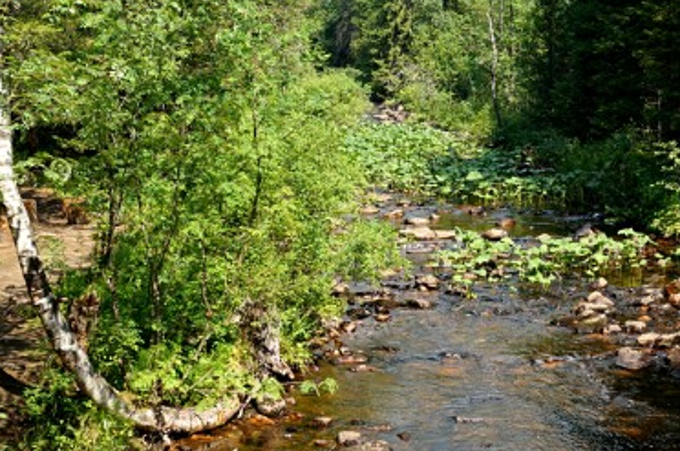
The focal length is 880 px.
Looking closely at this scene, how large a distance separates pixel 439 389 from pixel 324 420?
1993mm

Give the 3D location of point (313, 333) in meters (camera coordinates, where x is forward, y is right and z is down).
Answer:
(14.98, -0.38, 1.78)

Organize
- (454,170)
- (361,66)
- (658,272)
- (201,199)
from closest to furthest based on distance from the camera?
1. (201,199)
2. (658,272)
3. (454,170)
4. (361,66)

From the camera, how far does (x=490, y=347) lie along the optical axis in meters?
15.1

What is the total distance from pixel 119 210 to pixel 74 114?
1.73 metres

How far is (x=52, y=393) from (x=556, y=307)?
33.7 ft

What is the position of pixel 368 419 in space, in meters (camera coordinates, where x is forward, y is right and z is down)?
(12.16, 0.43, 2.61)

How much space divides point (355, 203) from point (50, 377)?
5.54m

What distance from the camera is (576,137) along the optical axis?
122ft

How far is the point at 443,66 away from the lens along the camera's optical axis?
6174 cm

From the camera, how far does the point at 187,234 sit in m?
11.1

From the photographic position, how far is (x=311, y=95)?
13.4 metres

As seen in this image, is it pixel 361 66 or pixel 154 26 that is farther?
pixel 361 66

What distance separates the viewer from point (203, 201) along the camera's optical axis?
11329 mm

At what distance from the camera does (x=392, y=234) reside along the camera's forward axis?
49.0ft

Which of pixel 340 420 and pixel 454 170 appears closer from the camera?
pixel 340 420

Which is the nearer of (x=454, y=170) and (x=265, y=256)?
(x=265, y=256)

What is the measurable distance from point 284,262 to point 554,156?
2742cm

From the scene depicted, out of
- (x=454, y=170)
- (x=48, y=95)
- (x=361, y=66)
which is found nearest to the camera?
(x=48, y=95)

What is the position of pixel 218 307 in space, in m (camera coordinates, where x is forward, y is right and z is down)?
(11.73, -1.50, 1.04)

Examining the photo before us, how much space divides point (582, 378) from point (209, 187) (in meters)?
6.50

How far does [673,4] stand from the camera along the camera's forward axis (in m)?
27.5

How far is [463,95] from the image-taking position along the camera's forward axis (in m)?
60.4
